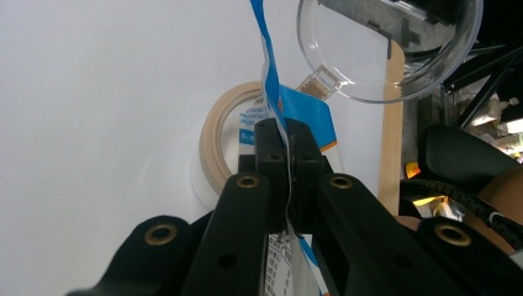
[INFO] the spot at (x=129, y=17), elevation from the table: 0.0 cm
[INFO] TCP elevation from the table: 13.1 cm
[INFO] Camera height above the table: 22.9 cm
